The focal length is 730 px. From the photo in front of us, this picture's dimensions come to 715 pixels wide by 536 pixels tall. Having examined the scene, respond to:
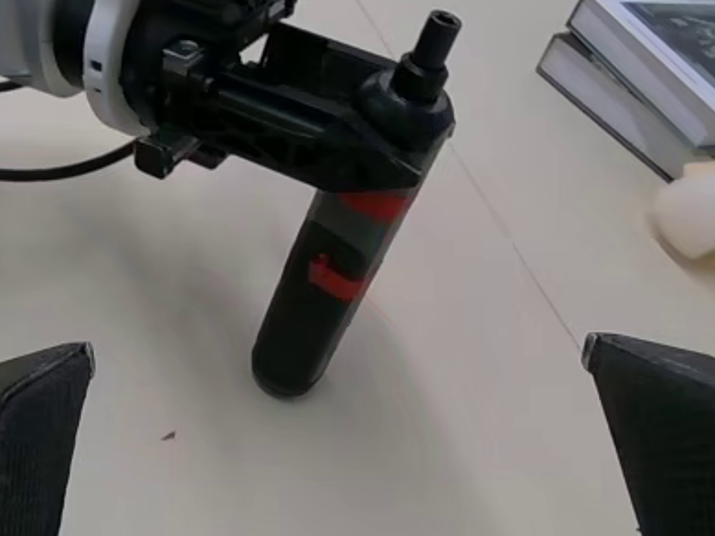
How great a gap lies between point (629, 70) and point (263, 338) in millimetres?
343

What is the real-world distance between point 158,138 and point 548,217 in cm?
29.3

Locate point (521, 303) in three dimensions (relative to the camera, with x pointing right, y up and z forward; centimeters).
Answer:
(8.6, -2.0, 39.7)

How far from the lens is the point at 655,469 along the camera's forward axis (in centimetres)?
8.9

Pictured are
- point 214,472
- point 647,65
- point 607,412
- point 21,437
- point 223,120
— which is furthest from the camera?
point 647,65

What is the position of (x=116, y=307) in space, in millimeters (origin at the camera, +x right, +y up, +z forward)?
(-107, -18, 311)

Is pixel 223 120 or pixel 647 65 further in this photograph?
pixel 647 65

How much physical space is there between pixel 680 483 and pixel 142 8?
198mm

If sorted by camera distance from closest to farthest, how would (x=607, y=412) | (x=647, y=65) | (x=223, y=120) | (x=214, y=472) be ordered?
(x=607, y=412) → (x=223, y=120) → (x=214, y=472) → (x=647, y=65)

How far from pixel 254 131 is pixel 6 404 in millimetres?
159

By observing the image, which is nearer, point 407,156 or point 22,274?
point 407,156

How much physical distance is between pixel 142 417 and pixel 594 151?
36.7 centimetres

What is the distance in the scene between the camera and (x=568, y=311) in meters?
0.408

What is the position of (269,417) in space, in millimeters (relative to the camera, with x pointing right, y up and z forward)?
(-38, -64, 302)

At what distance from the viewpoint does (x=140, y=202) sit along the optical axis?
1.149ft

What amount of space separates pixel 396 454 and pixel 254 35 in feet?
0.589

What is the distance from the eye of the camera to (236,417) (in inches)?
11.71

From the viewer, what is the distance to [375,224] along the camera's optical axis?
241 mm

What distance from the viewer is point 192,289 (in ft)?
1.081

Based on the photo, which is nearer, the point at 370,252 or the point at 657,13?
the point at 370,252

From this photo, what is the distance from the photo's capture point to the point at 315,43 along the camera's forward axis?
25.1 centimetres

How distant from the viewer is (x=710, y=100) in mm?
465

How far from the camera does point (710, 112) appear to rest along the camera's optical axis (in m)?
0.462
